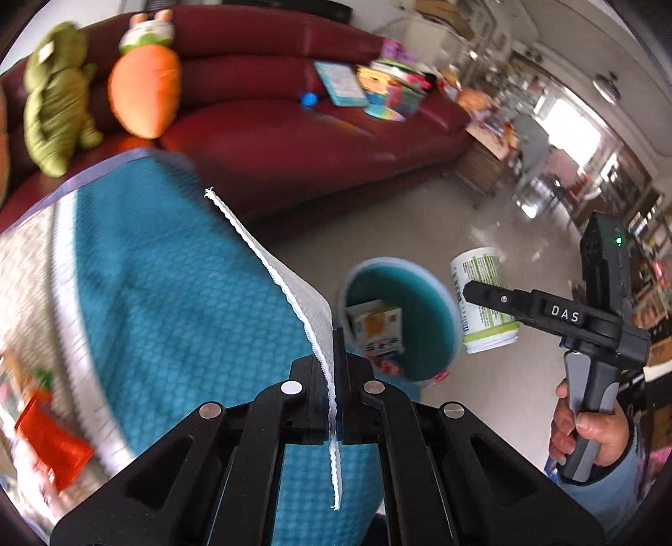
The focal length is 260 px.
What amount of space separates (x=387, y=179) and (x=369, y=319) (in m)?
0.71

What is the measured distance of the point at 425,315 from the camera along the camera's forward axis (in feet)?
1.61

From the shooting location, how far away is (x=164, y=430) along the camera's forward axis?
0.17 m

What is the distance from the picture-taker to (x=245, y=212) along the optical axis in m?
0.56

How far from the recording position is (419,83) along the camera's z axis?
1.13m

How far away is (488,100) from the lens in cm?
126.3

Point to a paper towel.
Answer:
[289, 285]

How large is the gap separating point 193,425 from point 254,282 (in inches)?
9.52

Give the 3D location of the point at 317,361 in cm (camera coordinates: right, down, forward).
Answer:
(-0.4, 3.4, 9.5)

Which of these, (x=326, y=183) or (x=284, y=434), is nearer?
(x=284, y=434)

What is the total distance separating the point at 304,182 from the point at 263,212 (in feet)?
0.45

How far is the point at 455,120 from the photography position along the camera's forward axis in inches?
49.43

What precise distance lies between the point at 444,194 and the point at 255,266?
171.1cm

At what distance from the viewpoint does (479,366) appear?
0.88 metres

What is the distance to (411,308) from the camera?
51.2 centimetres

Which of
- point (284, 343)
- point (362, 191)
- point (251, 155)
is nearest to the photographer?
point (284, 343)

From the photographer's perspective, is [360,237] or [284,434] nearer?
[284,434]

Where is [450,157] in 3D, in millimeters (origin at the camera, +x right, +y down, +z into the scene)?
(719, -682, 1304)
